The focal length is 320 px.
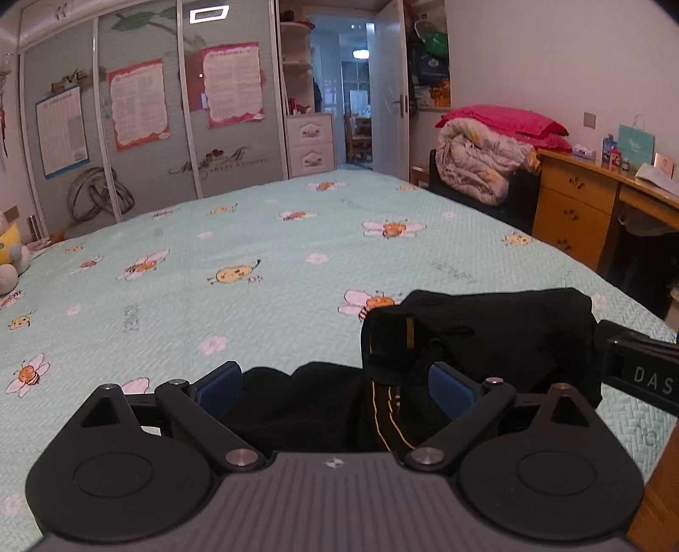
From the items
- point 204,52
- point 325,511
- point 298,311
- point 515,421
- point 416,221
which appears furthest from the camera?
point 204,52

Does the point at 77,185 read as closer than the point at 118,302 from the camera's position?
No

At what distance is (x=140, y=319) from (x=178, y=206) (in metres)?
0.806

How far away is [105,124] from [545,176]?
2.645 meters

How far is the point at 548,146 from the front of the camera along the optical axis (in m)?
1.024

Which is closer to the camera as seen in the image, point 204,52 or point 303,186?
point 303,186

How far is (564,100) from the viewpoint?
1.156m

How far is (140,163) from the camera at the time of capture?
70.72 inches

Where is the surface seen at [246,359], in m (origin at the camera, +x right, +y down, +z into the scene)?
(-0.130, 0.105, 0.444)

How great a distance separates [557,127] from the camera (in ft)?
3.252

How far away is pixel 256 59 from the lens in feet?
5.719

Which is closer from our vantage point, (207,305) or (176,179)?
(207,305)

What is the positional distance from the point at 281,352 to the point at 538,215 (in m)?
1.371

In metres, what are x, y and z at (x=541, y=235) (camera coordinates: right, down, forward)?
(0.976, -0.251, 1.247)

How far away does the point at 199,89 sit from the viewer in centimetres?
170.7

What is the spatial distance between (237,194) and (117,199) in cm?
139.8

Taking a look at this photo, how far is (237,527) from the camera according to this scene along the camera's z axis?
40 mm

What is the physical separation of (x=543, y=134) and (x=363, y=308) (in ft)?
3.928

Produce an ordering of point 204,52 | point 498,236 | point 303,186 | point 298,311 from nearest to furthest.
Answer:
point 298,311 → point 498,236 → point 303,186 → point 204,52

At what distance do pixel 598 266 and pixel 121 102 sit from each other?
287.2 centimetres

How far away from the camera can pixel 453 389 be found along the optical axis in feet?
0.365

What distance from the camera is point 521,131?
3.469ft

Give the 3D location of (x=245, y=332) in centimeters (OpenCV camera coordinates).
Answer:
(-14.6, 7.2, 49.4)
